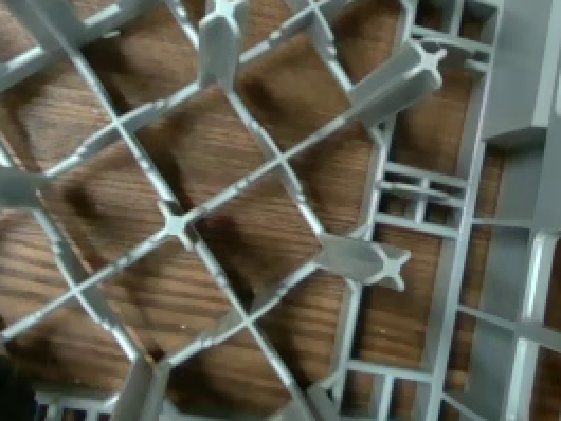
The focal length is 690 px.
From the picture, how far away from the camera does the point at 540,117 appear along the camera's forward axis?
0.21 m

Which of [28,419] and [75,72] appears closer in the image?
[28,419]

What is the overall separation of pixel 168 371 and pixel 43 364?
4.4 cm

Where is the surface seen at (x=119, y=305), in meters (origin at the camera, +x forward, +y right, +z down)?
(0.246, -0.054, 0.032)

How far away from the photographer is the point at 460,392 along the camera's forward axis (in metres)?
0.25

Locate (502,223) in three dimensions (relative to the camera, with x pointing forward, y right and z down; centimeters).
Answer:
(22.4, 7.5, 0.4)

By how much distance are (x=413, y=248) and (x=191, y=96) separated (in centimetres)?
9.8

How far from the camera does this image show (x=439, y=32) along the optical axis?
24.7cm

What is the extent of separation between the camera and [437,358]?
246 millimetres

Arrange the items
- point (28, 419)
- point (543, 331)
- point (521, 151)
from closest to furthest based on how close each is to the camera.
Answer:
point (28, 419) < point (543, 331) < point (521, 151)

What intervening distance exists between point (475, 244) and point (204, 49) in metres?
0.13

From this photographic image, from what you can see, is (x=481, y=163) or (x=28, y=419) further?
(x=481, y=163)

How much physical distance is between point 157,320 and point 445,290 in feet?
0.33

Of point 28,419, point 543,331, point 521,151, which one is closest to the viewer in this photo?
point 28,419

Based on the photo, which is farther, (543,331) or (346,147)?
(346,147)

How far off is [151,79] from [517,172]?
5.34 inches

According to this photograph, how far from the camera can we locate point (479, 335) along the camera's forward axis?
24.5cm

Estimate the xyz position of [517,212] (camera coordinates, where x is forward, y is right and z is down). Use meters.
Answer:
(0.235, 0.084, 0.001)

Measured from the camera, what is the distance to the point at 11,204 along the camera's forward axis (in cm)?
20.1

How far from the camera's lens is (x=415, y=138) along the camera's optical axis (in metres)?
0.26

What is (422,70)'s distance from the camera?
16.4cm

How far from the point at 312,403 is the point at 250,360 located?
0.03 metres

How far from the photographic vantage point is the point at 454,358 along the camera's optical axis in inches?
9.96
